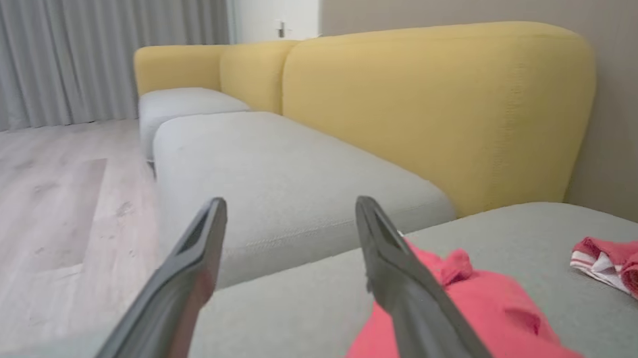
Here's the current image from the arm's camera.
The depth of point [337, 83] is 114 centimeters.
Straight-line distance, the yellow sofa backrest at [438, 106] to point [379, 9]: 79 centimeters.
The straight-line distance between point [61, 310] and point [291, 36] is 184 centimeters.
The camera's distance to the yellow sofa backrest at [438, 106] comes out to 78 centimeters.
